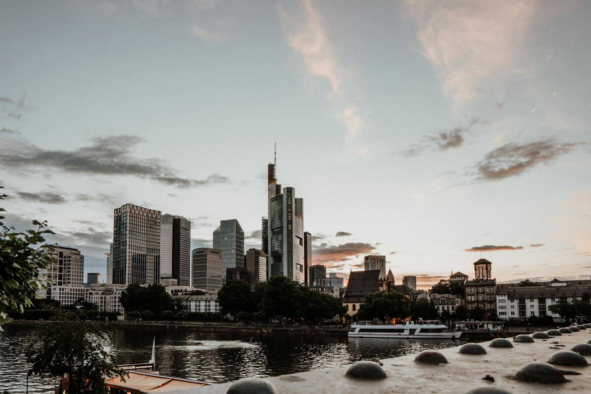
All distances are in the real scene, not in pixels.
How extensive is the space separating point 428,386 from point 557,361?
330cm

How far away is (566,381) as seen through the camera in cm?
646

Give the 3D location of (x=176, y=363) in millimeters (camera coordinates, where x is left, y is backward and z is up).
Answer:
(16358, -63719, -22875)

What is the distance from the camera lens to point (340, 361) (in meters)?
64.4

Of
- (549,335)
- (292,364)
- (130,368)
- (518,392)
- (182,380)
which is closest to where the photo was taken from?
(518,392)

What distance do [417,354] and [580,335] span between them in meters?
13.0

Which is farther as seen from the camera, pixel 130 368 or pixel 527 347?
pixel 130 368

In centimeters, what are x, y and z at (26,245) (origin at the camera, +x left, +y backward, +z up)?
(693, -1194, -125)

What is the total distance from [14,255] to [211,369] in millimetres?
50288

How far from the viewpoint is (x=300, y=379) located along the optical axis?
252 inches

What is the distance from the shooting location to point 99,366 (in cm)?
2653

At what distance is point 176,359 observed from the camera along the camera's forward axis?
6844 centimetres

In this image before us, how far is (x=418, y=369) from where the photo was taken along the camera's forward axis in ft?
25.8

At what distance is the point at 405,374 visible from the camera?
23.8ft

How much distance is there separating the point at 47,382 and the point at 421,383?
5146 cm

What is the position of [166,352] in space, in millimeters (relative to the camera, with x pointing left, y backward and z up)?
(21594, -77500, -25970)

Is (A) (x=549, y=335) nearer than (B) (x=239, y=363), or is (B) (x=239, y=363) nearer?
(A) (x=549, y=335)

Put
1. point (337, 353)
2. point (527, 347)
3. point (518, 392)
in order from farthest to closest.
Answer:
point (337, 353) → point (527, 347) → point (518, 392)

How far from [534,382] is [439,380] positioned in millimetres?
1275

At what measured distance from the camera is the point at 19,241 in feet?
38.5

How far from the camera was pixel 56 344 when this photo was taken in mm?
26141

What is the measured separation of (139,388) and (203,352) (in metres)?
44.4

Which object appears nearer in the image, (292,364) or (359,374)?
(359,374)
